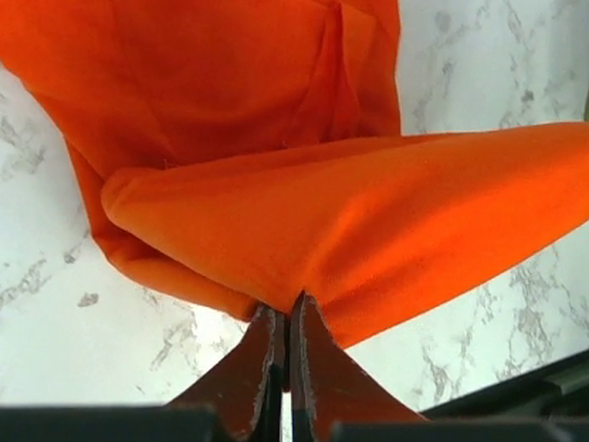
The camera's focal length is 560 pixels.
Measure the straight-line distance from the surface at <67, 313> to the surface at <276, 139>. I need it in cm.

15.0 centimeters

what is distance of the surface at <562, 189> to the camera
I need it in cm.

19.8 centimeters

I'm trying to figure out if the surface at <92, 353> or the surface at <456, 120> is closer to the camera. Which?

the surface at <92, 353>

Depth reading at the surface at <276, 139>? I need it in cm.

32.4 centimeters

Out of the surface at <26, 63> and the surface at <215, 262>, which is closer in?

the surface at <215, 262>

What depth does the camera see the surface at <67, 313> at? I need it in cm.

29.6 centimeters

